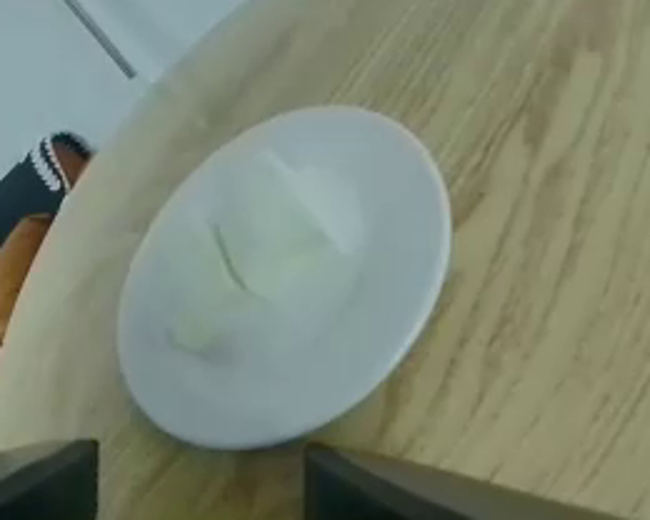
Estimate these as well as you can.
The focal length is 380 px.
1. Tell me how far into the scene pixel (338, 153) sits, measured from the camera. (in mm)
Looks like 153 mm.
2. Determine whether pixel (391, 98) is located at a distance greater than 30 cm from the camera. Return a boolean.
False
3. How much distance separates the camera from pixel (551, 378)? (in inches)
The depth is 3.9 in.
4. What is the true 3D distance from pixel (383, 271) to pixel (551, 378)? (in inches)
Straight line: 2.3 in.
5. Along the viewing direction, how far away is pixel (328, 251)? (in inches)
It's about 5.6 in away.
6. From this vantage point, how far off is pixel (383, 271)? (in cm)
That's 13.0 cm.
